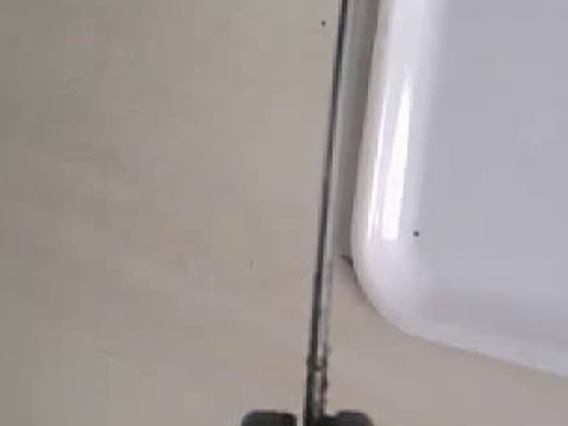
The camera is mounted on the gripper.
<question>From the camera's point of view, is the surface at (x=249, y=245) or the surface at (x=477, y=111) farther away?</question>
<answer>the surface at (x=249, y=245)</answer>
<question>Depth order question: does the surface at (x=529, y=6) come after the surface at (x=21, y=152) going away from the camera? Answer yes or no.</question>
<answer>no</answer>
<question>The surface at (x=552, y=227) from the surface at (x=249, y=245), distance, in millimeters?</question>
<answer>117 mm</answer>
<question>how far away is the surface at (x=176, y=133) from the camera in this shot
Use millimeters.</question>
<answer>362 mm</answer>
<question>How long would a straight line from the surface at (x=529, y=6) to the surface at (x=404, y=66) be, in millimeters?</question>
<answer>43 mm</answer>
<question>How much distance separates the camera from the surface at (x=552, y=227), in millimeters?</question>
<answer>269 mm</answer>
